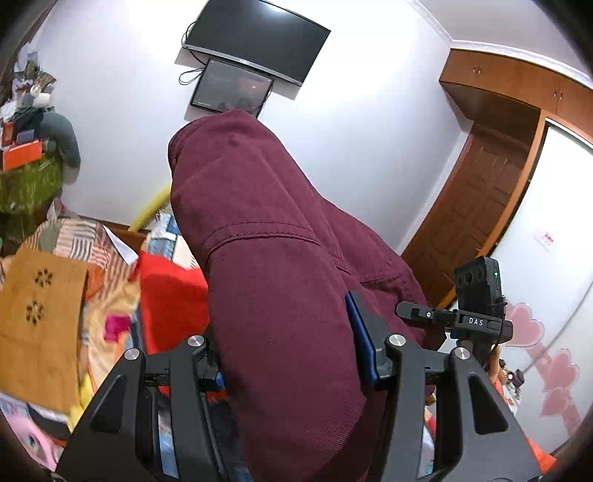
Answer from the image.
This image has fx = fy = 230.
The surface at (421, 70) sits one hundred twenty-five centimetres from the camera.
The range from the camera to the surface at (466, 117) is one hundred sixty-three centimetres.
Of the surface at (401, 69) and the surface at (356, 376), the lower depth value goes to the surface at (356, 376).
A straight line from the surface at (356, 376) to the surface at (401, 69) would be one hundred ninety centimetres long.
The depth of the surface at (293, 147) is one hundred thirty-eight centimetres.
